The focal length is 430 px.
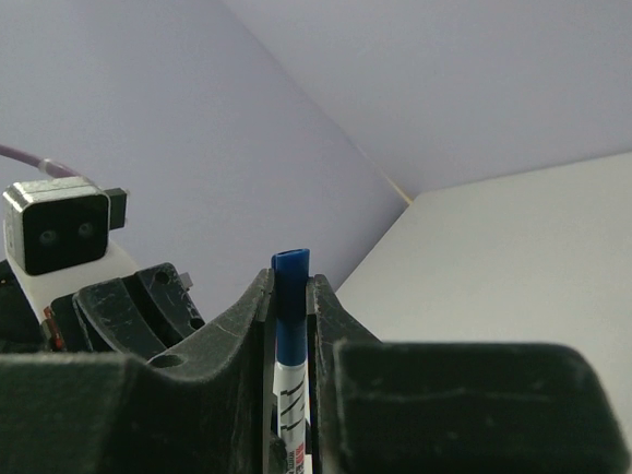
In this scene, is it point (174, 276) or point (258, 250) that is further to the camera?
point (258, 250)

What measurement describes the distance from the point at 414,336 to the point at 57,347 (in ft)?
1.427

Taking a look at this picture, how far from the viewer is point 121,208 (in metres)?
0.234

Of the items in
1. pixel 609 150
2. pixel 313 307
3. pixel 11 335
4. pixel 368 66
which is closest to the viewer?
pixel 313 307

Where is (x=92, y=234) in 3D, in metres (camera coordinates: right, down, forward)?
(-0.117, -0.001, 0.222)

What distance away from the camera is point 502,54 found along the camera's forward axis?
1.749ft

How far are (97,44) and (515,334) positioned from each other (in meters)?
0.813

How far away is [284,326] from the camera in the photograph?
0.149 m

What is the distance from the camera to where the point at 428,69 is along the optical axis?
0.636m

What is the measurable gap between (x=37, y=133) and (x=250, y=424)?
82.8 cm

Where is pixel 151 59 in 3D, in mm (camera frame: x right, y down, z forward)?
(-310, -333, 793)

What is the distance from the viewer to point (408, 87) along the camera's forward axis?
2.273 ft

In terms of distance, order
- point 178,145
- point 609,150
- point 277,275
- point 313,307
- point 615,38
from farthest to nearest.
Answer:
1. point 178,145
2. point 609,150
3. point 615,38
4. point 277,275
5. point 313,307

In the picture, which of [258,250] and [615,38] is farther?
[258,250]

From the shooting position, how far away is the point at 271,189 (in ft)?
2.868

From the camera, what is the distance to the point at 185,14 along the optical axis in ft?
2.674

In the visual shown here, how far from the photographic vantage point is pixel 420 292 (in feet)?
2.036

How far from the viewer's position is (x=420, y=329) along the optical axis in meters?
0.553

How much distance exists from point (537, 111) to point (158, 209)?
0.643 meters

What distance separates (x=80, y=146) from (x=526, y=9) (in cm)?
71.7

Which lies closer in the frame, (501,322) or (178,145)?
(501,322)

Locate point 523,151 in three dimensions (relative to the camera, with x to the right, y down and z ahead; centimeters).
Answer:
(30.7, -12.7, 63.1)

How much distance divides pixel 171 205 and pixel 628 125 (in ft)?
2.335
